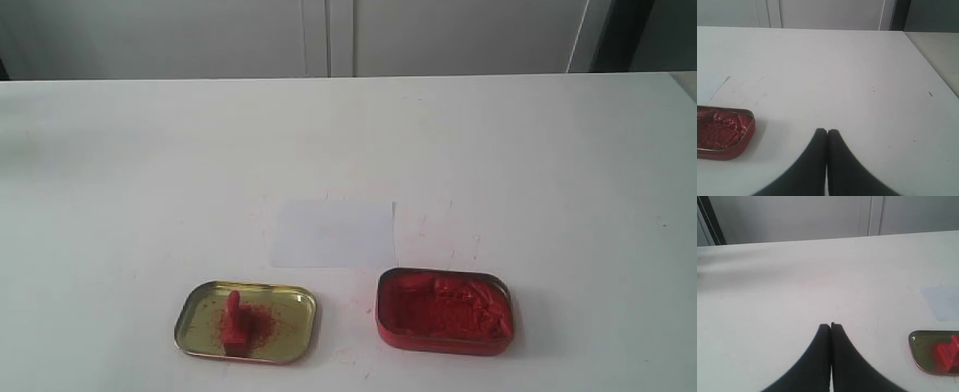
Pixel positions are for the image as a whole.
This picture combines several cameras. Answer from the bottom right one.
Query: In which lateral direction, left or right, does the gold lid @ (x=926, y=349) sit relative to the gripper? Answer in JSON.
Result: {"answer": "right"}
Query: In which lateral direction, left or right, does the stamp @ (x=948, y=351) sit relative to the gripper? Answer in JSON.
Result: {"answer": "right"}
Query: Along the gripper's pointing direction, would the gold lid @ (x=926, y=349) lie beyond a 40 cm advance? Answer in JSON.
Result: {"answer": false}
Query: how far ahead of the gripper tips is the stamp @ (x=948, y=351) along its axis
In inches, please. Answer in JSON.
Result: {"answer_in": 6.8}
